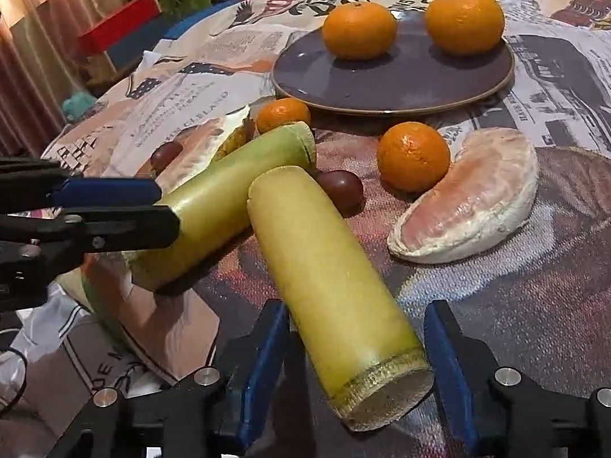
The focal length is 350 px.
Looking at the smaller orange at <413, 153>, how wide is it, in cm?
3.6 centimetres

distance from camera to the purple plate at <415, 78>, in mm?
252 millimetres

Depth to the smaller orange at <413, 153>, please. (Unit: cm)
16.3 centimetres

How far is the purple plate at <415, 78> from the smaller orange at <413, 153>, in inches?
4.7 inches

